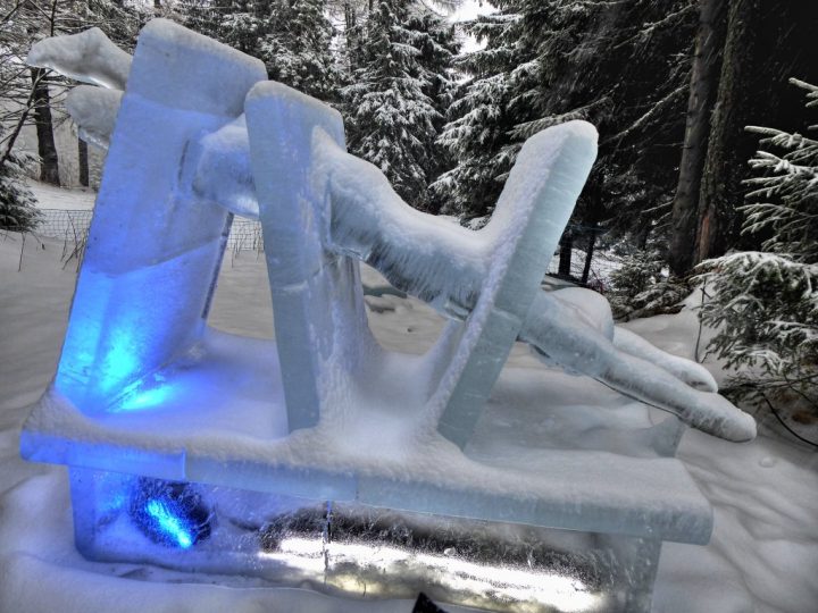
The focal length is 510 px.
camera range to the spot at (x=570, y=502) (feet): 4.4
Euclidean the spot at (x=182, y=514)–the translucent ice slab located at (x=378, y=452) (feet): 2.3
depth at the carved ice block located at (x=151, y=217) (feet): 4.9
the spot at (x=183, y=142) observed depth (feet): 4.9
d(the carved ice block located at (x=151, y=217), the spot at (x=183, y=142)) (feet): 0.8
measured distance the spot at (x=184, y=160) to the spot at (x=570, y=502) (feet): 4.8
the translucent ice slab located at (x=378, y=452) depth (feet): 4.6
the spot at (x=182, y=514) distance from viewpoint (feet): 5.2
